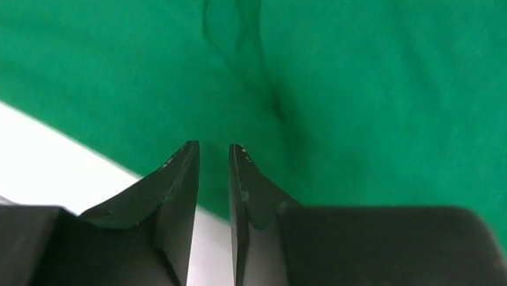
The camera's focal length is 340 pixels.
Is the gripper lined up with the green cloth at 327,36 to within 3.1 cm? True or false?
False

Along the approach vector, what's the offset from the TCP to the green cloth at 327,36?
3.4 cm

